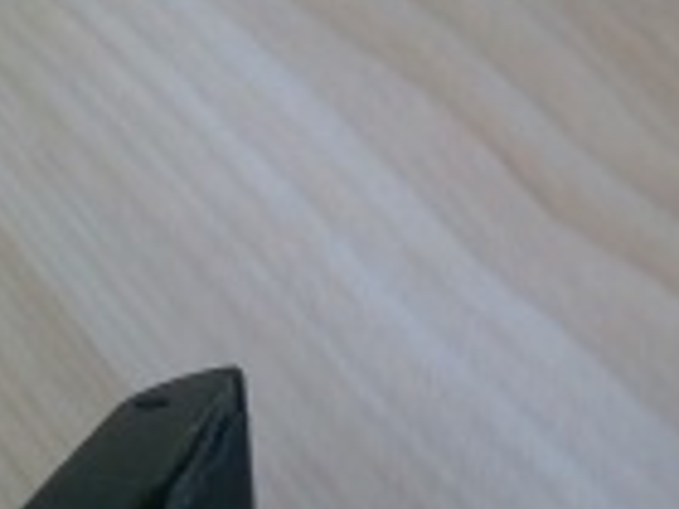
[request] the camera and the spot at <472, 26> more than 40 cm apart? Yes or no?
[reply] no
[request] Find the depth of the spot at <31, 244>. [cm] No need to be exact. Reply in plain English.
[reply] 16 cm from the camera.
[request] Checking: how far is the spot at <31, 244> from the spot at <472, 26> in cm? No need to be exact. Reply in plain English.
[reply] Roughly 8 cm in a straight line.
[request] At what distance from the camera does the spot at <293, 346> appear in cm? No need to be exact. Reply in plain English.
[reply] It's roughly 15 cm from the lens.
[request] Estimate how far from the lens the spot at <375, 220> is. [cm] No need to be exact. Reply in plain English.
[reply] 16 cm, roughly.
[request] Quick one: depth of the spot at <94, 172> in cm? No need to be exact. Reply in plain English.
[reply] 16 cm, roughly.
